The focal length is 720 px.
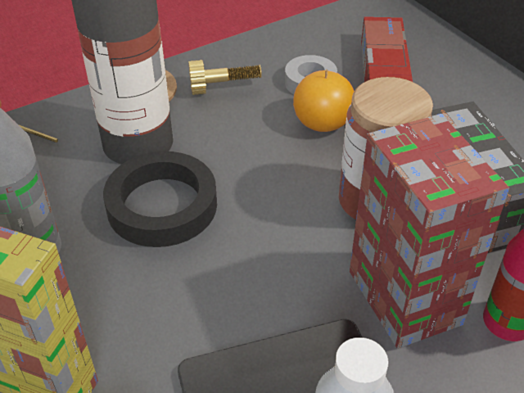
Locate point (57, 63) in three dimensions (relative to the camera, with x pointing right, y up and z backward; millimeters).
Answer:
(-555, 362, -1949)

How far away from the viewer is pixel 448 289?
556 millimetres

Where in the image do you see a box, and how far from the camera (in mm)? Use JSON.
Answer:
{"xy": [423, 227], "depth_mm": 488}

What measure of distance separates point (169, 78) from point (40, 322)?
0.452 metres

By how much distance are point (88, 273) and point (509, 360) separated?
14.59 inches

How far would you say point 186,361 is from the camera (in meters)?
0.574

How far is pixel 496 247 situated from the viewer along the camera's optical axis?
66.1cm

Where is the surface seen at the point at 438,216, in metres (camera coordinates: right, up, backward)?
(0.119, -0.014, -0.483)

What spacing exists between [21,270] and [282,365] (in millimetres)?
229

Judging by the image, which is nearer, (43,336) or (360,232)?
(43,336)

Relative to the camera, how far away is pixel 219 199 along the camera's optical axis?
715mm

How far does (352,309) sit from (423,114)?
17.8 cm

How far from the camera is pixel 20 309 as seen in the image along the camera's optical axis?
0.452 m

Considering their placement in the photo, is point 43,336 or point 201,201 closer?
point 43,336

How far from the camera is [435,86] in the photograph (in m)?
0.847

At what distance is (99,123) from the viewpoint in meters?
0.731

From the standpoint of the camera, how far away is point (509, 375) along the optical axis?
57.4 centimetres

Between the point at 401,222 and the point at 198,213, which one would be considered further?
the point at 198,213
